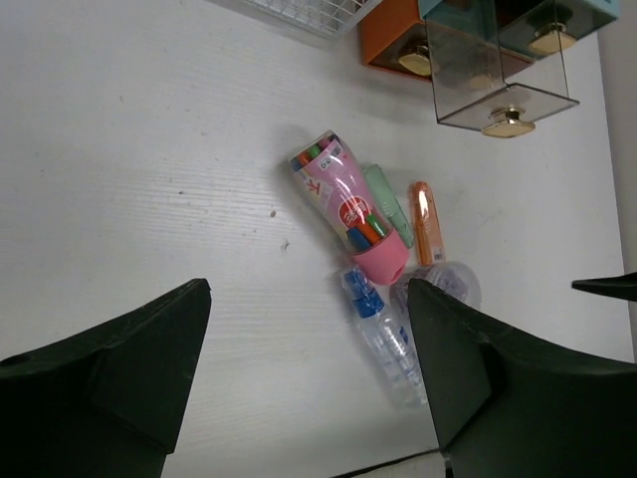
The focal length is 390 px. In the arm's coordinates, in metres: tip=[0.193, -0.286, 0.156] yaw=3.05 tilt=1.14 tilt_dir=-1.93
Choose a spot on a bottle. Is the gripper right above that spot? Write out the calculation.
Bottle: pixel (383, 334)
Spot straight below the gripper: (208, 300)
Gap right in the picture: about 0.137 m
Gap up in the picture: about -0.026 m
Picture right, in the arm's axes = (cos(yaw), sin(yaw)) = (cos(3.05), sin(3.05)) = (-0.996, 0.091)
Picture up, in the arm's axes = (-sin(yaw), cos(yaw)) = (-0.091, -0.996)
Move = gap right * picture right + gap up * picture up = 0.137 * (-0.996, 0.091) + (-0.026) * (-0.091, -0.996) = (-0.134, 0.038) m
Target = tip + move = (0.193, -0.286) + (-0.134, 0.038) = (0.059, -0.248) m
Length of the move = sqrt((-0.134)^2 + 0.038^2) = 0.139 m
Lined up (within 0.02 m)? 0.139 >= 0.02, so no
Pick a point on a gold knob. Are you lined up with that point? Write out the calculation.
Gold knob: pixel (508, 124)
Spot straight below the gripper: (208, 300)
Gap right in the picture: about 0.177 m
Gap up in the picture: about 0.125 m
Picture right, in the arm's axes = (cos(yaw), sin(yaw)) = (cos(3.05), sin(3.05)) = (-0.996, 0.091)
Picture up, in the arm's axes = (-sin(yaw), cos(yaw)) = (-0.091, -0.996)
Move = gap right * picture right + gap up * picture up = 0.177 * (-0.996, 0.091) + 0.125 * (-0.091, -0.996) = (-0.188, -0.108) m
Target = tip + move = (0.193, -0.286) + (-0.188, -0.108) = (0.005, -0.394) m
Length of the move = sqrt((-0.188)^2 + (-0.108)^2) = 0.217 m
Lined up (within 0.02 m)? 0.217 >= 0.02, so no
